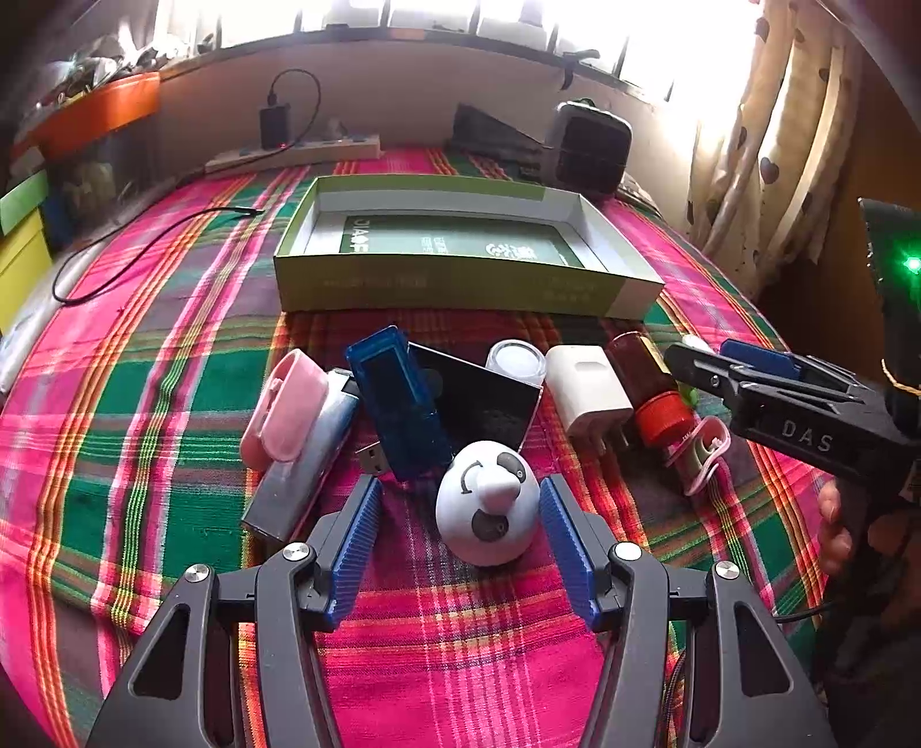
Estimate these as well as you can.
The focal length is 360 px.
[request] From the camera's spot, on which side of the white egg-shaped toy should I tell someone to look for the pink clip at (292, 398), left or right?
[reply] Left.
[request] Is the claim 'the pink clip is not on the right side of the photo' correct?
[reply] Yes.
